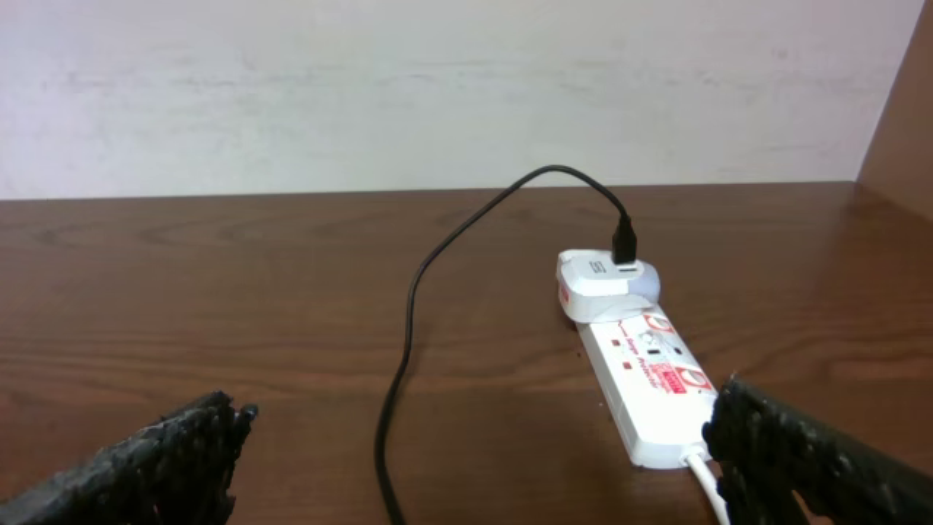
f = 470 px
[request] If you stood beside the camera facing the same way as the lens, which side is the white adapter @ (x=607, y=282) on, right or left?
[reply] right
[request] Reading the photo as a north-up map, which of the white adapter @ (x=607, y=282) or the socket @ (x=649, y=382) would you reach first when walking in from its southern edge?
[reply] the socket
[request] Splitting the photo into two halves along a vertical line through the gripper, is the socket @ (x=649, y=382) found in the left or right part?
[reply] right
